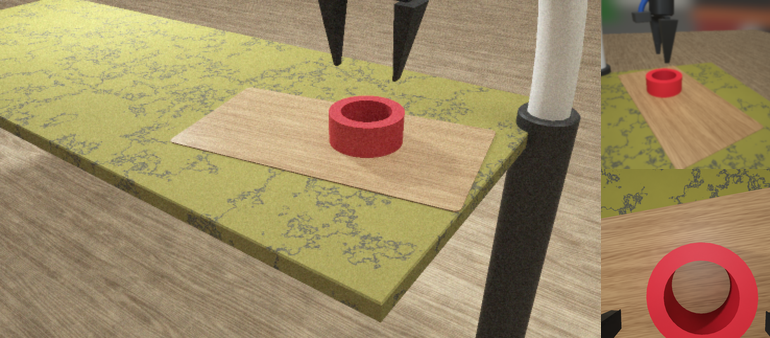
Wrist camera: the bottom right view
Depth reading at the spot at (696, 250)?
154mm.

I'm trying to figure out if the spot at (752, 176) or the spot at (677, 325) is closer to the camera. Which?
The spot at (677, 325).

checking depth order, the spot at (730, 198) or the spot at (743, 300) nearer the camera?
The spot at (743, 300).

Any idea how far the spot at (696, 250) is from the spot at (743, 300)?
67mm.

